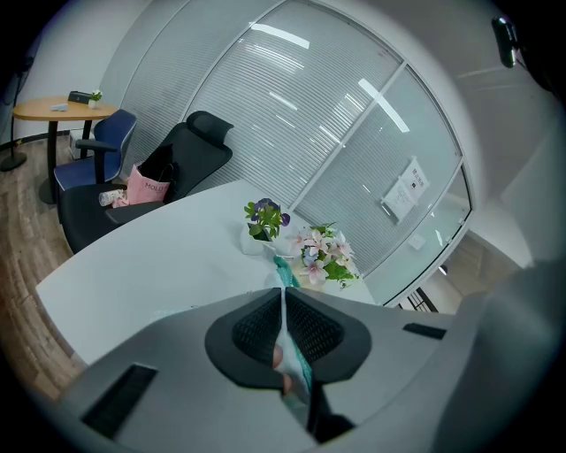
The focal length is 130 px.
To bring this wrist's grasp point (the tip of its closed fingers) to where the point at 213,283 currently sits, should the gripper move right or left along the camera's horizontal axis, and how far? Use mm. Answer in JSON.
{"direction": "left", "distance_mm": 142}

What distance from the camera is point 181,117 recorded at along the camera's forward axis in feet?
2.29

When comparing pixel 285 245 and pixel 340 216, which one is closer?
pixel 285 245

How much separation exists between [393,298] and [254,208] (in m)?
2.29

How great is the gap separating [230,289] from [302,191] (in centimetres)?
81.1

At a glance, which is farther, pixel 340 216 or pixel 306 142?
pixel 340 216

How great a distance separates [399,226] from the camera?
100.5 cm

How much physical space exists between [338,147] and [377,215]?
0.64m

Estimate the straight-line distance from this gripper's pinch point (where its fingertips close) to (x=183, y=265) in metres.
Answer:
0.23

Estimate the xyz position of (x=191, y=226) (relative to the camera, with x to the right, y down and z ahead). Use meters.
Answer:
(-0.230, 0.008, 0.303)

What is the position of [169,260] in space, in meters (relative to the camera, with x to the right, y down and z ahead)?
(-0.213, 0.070, 0.205)

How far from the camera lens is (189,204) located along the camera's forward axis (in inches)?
14.14

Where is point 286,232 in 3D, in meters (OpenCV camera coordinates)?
(0.025, 0.040, 0.636)

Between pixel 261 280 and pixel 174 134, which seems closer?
pixel 261 280

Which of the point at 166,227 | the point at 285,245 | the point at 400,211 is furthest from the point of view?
the point at 400,211

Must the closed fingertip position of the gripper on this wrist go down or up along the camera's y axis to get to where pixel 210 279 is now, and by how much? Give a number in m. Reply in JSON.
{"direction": "down", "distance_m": 0.057}

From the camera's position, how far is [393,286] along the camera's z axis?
131.3 cm

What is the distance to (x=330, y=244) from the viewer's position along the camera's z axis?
0.32 meters

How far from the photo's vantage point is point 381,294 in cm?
136.1

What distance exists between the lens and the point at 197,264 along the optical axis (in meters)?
0.24

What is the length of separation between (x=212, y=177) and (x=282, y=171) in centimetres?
51.4

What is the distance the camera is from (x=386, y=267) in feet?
3.86

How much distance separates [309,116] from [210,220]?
87.6 centimetres

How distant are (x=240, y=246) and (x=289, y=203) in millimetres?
662

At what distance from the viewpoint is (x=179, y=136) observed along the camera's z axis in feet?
2.07

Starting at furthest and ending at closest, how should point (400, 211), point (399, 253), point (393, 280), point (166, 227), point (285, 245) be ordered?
point (393, 280)
point (399, 253)
point (400, 211)
point (285, 245)
point (166, 227)

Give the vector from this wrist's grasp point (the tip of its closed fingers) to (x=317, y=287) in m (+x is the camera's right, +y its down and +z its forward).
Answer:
(0.095, 0.130, 0.242)
